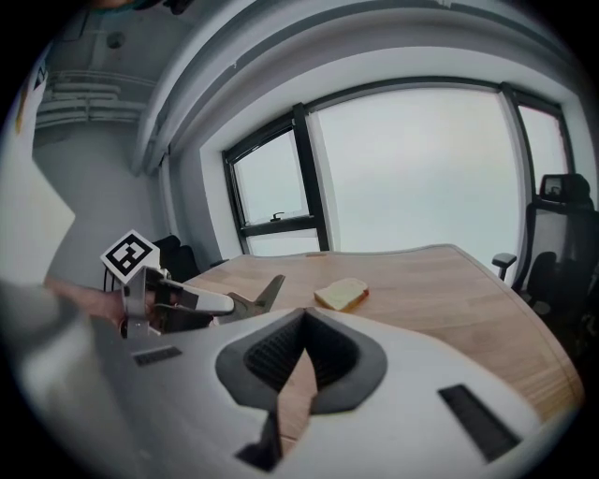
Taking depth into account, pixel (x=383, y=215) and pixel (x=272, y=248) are 100.3 cm apart.
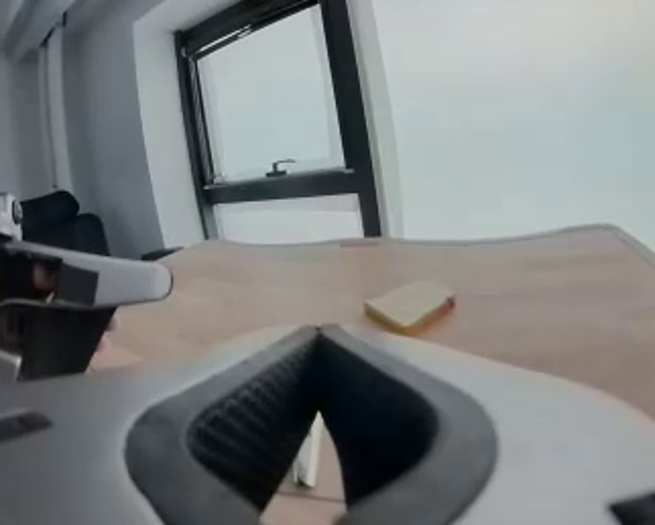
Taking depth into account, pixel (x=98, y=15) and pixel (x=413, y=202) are 193.2 cm apart.
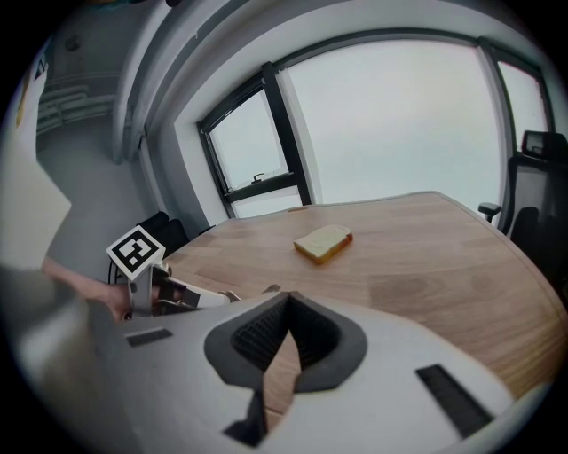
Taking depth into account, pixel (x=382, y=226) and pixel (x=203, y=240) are 87.8 cm apart.
